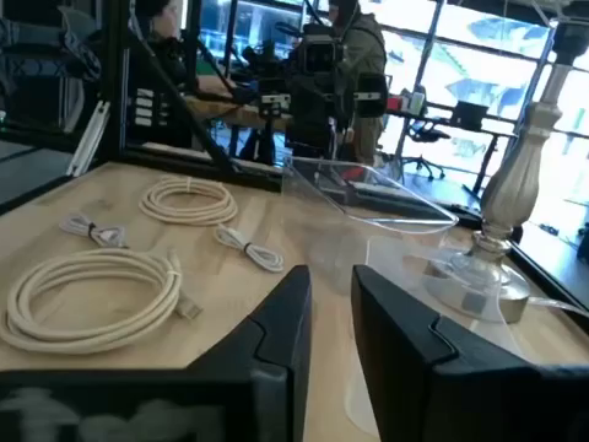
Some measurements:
- From the camera's point of view, which is nearer: the surface at x=203, y=75 or the surface at x=568, y=139?
- The surface at x=203, y=75
- The surface at x=523, y=33 and the surface at x=106, y=340: which is further from the camera?
- The surface at x=523, y=33
- What distance is the surface at x=442, y=418 from the camera at? Round it. Spell it out.
- Six centimetres
- distance camera the surface at x=533, y=283
Round it. Spell it out.
- Fifty-eight centimetres
- Give me the range from the camera to the surface at x=482, y=147. Round it. Spell it out.
- Four hundred fifteen centimetres
- Please estimate how far the surface at x=523, y=33 lies from the surface at x=442, y=418. Round it. Spell it out.
- Five hundred four centimetres
- What distance separates the surface at x=533, y=283 from the surface at x=203, y=75? Round it. Spell it out.
- One hundred eighty-one centimetres
